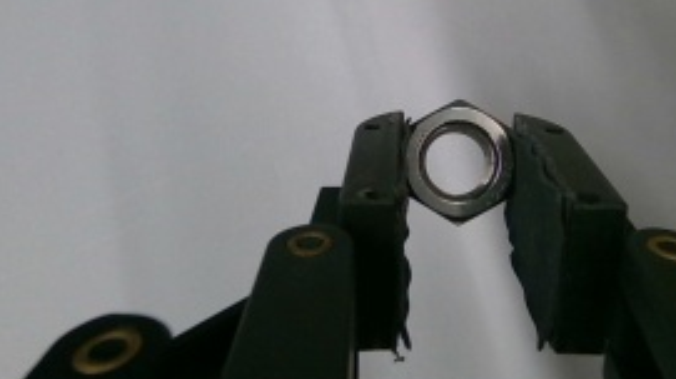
So how far away from us is the shiny steel hex nut located at 460,118 in this picture?
a: 10.7 centimeters b: 16.2 centimeters
-> a
teleop here, will the shiny steel hex nut located at 460,118 fit between the pads at 3.6 centimeters open?
a: Yes b: No
-> a
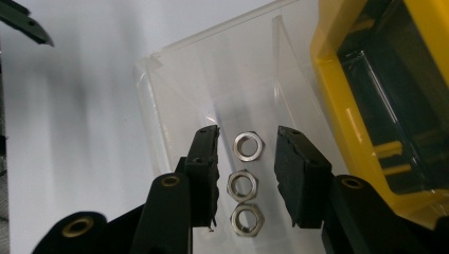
So how far away from us is the shiny steel hex nut located at 248,232 in this picture?
a: 8.9 centimeters b: 14.9 centimeters
-> b
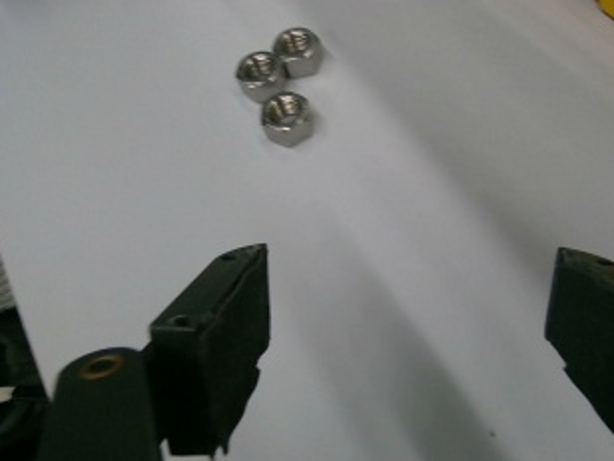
So how far away from us is the shiny steel hex nut located at 262,76 in this picture?
a: 7.6 centimeters b: 4.6 centimeters c: 21.2 centimeters d: 12.7 centimeters
-> c
